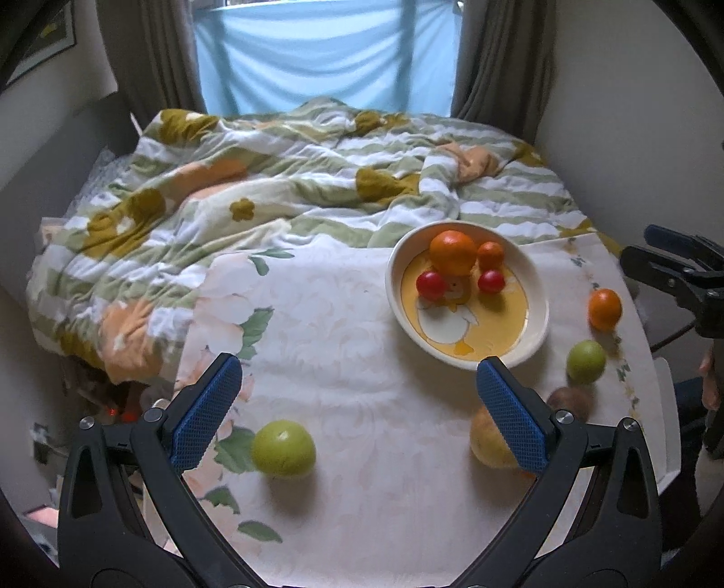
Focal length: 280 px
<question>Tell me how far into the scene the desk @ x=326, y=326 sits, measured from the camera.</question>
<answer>295 mm</answer>
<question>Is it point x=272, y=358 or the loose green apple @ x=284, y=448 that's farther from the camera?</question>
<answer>point x=272, y=358</answer>
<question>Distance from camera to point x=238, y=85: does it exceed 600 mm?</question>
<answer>yes</answer>
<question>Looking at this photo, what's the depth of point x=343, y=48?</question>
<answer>1008 mm</answer>
